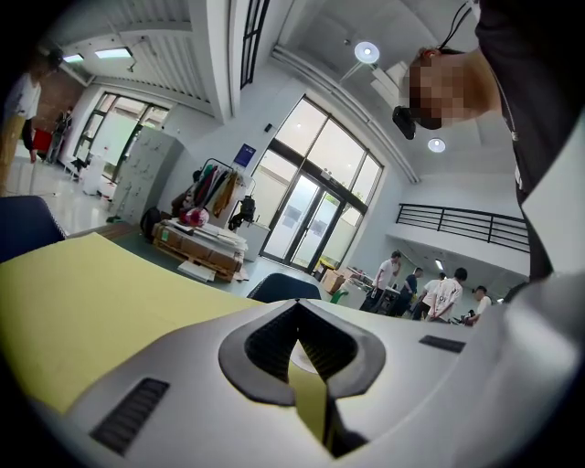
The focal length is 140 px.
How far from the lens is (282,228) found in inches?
140.16

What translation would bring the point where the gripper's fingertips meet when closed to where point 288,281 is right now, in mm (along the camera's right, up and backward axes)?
(-34, -182, -524)

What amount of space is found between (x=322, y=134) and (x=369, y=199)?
2.557 meters

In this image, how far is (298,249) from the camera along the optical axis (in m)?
3.782

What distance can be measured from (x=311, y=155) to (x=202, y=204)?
9.514ft

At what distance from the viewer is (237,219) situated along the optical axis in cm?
251.3

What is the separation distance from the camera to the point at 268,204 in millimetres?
3308

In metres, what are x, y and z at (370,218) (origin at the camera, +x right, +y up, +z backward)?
(2.420, 0.430, -4.030)

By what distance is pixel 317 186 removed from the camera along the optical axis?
3.674m

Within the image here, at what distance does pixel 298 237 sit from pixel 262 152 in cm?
226.9

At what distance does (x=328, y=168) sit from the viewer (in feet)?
12.013

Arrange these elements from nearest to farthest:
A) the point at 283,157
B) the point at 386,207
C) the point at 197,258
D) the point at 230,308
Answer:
the point at 230,308, the point at 197,258, the point at 283,157, the point at 386,207

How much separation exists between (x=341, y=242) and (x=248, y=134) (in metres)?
3.849

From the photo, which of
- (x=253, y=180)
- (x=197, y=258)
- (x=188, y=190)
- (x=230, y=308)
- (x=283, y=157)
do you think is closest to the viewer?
(x=230, y=308)

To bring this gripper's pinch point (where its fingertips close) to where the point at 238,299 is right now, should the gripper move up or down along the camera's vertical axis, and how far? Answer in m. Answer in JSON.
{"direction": "down", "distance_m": 0.187}

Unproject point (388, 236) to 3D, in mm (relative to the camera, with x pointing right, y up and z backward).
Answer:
(3385, -136, -4423)

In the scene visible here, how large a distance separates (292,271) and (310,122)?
4.109m

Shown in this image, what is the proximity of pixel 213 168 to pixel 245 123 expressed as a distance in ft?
4.367

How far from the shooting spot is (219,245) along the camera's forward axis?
1792mm

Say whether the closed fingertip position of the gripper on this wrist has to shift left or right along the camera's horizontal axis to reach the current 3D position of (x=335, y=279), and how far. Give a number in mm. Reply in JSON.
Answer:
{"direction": "right", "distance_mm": 1003}

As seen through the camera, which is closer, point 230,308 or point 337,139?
point 230,308

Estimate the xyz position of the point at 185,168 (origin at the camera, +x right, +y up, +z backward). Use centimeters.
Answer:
(-221.5, 130.5, -224.3)

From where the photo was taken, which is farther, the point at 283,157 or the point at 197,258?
the point at 283,157

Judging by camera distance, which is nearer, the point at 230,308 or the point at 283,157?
the point at 230,308

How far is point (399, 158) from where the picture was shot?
144.83 inches

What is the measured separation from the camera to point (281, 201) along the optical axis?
3384mm

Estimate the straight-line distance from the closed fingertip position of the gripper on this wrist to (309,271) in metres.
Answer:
4.034
